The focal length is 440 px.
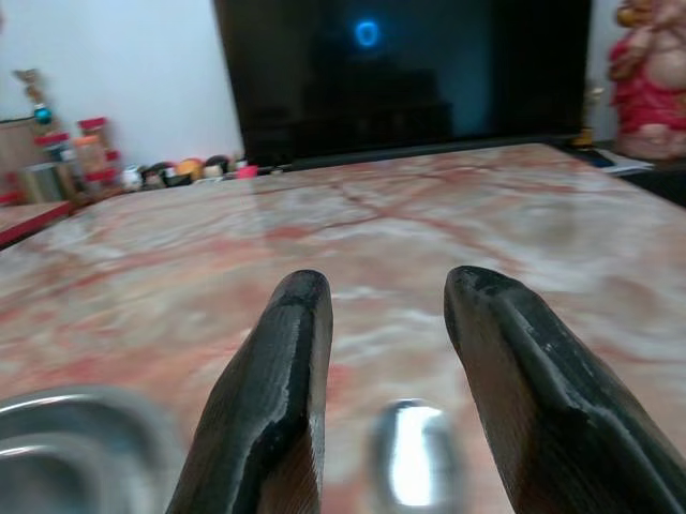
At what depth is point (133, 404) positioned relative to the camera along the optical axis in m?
0.209

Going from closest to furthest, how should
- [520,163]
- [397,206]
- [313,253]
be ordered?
[313,253], [397,206], [520,163]

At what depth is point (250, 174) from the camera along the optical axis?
1365mm

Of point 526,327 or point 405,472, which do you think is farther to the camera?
point 405,472

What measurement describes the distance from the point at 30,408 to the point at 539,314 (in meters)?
0.246

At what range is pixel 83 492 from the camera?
0.567 feet

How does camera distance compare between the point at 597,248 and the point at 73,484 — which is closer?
the point at 73,484

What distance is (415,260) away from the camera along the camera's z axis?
415 mm

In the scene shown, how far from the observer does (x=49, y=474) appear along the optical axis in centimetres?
18.4

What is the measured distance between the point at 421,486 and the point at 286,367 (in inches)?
6.57

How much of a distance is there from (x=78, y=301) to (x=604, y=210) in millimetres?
562

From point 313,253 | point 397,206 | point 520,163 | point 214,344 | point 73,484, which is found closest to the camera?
point 73,484

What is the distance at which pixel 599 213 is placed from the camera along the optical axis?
0.469 metres

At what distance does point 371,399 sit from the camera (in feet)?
0.831

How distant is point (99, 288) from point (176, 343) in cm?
18.6

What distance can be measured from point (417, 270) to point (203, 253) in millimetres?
266

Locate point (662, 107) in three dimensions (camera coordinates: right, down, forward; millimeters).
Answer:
(875, -399, 1190)

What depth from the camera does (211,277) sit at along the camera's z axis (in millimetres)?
450

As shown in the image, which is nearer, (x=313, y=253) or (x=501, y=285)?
(x=501, y=285)

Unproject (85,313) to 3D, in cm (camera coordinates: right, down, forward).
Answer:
(-24.6, 5.7, 41.7)

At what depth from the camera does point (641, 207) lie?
18.54 inches

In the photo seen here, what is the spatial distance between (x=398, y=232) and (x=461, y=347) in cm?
39.5

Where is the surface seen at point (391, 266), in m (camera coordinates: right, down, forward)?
(0.046, 0.012, 0.412)
